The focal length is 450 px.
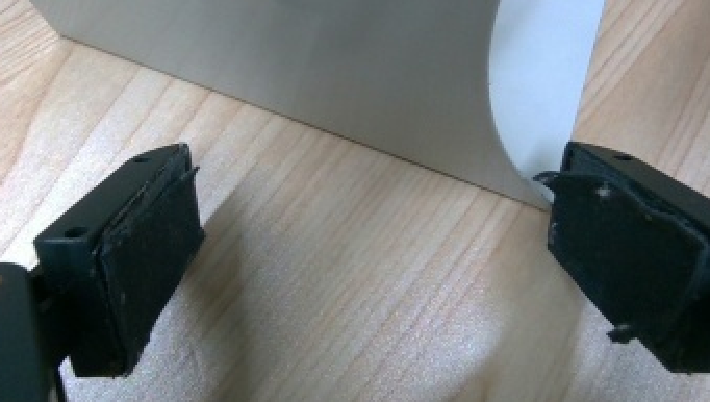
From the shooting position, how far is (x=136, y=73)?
116 millimetres

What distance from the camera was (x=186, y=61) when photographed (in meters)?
0.105

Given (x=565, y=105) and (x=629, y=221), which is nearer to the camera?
(x=629, y=221)

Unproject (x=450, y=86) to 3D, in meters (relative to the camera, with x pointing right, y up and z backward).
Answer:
(0.015, 0.019, -0.072)

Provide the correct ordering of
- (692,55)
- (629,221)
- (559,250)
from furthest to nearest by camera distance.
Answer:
(692,55) > (559,250) > (629,221)

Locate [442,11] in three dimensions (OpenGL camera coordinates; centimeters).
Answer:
(1.2, 2.5, -6.0)

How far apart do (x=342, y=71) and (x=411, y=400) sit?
6.5cm

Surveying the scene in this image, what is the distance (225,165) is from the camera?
10.6 cm

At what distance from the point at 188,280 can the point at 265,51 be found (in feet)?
0.167

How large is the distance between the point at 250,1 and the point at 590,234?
0.240 ft

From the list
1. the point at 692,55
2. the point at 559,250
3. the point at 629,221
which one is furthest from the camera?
the point at 692,55

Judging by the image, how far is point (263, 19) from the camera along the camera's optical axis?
0.267ft

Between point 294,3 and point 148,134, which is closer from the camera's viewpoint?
point 294,3

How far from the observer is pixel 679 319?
0.215 feet

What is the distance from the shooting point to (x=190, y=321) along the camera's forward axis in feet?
0.305

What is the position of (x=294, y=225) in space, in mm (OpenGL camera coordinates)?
(-14, -5, -101)

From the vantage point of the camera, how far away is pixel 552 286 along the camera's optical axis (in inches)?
3.86

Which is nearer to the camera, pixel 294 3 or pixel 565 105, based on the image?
pixel 294 3

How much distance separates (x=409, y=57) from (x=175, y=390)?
0.249ft

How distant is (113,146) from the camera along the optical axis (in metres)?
0.108

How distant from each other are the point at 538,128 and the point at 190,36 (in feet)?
0.276

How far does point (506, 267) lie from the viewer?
99 millimetres

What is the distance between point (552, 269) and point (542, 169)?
0.023 meters
